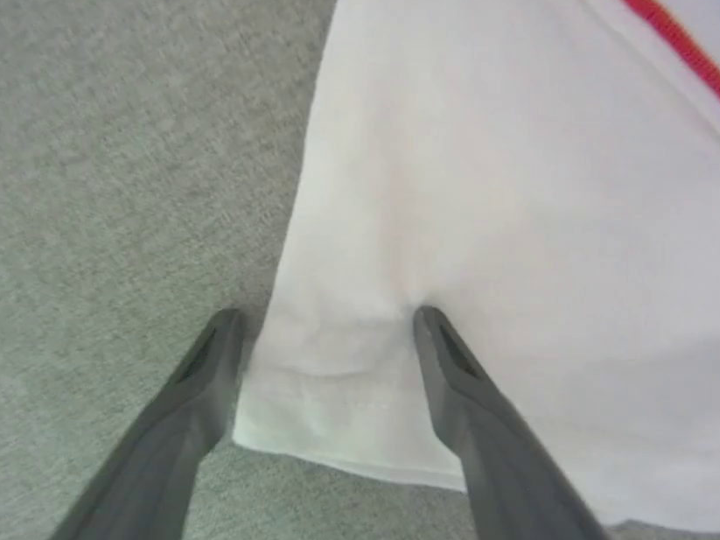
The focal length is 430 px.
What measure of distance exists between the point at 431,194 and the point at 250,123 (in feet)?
0.137

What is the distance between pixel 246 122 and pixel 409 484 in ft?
0.288

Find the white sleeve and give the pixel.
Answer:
(531, 260)

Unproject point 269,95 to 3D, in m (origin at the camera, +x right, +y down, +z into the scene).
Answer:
(-0.019, -0.036, 0.089)

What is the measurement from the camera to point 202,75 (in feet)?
0.288

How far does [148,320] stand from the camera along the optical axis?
9.2 cm

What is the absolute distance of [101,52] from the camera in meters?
0.087

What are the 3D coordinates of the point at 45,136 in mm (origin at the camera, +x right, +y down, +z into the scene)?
(-66, -28, 88)

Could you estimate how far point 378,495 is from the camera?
0.098 m

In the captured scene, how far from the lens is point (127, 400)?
93 mm

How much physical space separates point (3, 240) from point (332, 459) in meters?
0.087

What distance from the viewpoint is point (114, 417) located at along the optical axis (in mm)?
94

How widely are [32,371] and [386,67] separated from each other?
0.103 m

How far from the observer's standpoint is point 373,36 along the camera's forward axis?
0.298ft

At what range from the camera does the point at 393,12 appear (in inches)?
3.57
